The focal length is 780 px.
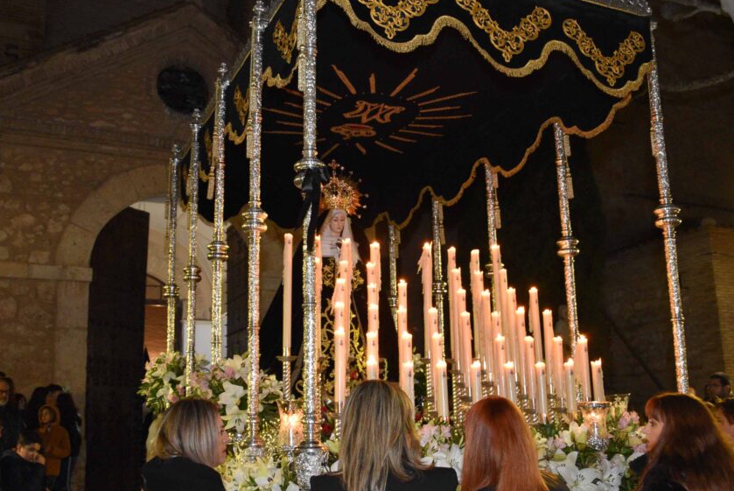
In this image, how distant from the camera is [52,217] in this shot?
9878 mm

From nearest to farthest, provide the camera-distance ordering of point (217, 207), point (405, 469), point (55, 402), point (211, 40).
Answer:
point (405, 469) → point (217, 207) → point (55, 402) → point (211, 40)

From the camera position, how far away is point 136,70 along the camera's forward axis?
1072 cm

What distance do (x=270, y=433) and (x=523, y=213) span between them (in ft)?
30.1

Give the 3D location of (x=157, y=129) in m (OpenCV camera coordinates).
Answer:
(-2.89, -1.59, 10.66)

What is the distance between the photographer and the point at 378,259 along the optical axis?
511cm

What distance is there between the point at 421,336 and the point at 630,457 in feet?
23.9

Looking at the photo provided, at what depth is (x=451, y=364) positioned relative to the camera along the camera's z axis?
5.27 metres

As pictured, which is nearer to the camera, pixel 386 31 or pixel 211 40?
pixel 386 31

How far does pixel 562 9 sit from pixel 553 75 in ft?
3.38

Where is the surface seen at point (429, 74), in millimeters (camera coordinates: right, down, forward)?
(480, -1301, 5942)

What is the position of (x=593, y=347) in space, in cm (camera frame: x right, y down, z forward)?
(402, 180, 1382)

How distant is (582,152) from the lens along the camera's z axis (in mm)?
14821

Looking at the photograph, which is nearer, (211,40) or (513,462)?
(513,462)

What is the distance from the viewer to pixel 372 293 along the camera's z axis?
486 centimetres

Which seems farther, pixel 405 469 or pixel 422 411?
pixel 422 411

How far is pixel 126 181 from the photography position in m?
10.4

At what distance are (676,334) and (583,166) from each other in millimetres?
9892

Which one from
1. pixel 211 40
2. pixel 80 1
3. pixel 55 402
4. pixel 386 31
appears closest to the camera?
pixel 386 31

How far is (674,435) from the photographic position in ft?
9.28

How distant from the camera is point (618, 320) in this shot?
14.7m

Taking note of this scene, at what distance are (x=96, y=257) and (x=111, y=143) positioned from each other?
154 centimetres

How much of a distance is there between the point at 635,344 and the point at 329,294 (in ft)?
30.5
